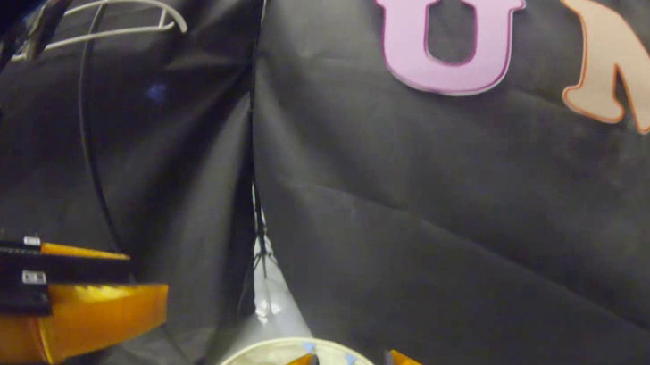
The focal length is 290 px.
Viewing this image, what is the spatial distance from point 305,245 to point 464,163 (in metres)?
0.500

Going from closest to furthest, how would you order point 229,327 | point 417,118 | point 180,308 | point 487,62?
point 487,62, point 417,118, point 180,308, point 229,327

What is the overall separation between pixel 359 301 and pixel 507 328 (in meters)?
0.406

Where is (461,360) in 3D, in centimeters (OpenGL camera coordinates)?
(35.2, -50.6, -53.3)

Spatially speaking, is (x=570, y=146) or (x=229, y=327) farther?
(x=229, y=327)

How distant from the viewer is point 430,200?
0.543 m

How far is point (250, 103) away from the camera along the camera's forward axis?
2.644ft

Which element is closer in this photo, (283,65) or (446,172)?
(446,172)

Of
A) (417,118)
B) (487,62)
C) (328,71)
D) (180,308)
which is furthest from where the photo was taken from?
(180,308)

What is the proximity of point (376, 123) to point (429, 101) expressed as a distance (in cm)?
12.7

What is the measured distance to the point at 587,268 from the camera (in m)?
0.338

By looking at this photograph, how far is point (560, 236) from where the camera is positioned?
37.7cm

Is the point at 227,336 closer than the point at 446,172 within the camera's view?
No

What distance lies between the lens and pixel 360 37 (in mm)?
576

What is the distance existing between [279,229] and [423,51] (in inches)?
26.64

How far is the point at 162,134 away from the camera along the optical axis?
0.618m

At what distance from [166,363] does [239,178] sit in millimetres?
842

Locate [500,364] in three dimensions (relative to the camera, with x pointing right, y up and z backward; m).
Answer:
(0.438, -0.492, -0.464)

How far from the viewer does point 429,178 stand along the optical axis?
0.540 m

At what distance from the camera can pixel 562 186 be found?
373 mm

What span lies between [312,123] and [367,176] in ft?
0.677

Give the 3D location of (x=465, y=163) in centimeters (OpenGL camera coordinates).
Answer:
(26.0, 5.0, -48.9)

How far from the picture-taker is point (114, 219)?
1.926 ft
